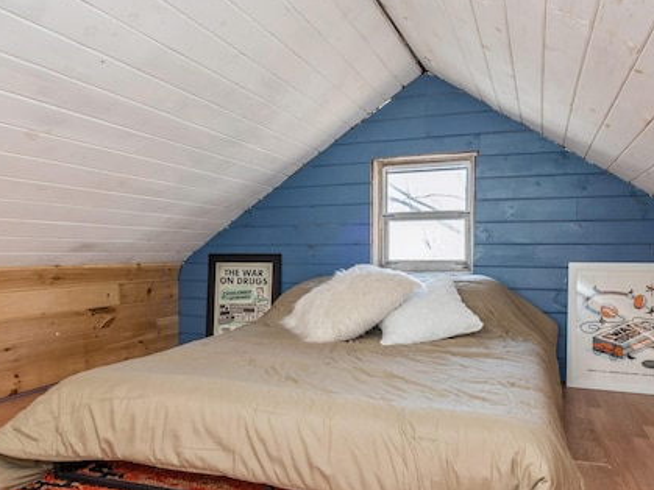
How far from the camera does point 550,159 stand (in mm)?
3264

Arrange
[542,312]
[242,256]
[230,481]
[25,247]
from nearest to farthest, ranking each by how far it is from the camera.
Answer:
[230,481] → [25,247] → [542,312] → [242,256]

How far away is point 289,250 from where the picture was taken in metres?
3.84

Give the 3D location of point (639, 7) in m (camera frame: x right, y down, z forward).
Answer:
(0.73, -0.56, 1.28)

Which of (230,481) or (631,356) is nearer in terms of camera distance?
(230,481)

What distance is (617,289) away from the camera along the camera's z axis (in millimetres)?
3136

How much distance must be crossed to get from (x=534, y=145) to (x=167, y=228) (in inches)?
94.8

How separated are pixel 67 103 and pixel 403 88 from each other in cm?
223

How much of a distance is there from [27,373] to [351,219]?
227 cm

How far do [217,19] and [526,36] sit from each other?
1114 millimetres

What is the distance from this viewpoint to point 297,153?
3.52m

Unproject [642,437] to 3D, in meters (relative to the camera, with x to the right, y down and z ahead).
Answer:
(1.39, 0.86, 2.32)

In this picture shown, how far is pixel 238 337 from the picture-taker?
2.59 meters

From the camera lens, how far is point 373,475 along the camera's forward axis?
4.66 feet

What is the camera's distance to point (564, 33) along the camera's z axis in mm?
1686

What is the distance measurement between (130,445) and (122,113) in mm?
1319

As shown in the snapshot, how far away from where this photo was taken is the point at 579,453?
2.13 meters

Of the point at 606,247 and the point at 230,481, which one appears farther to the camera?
the point at 606,247

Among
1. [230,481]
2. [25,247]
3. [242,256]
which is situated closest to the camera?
[230,481]

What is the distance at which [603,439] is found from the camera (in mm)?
2300

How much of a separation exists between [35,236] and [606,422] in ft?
9.90

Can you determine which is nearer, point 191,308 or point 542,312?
point 542,312

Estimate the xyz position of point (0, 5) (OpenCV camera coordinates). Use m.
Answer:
(-0.91, -0.67, 1.45)
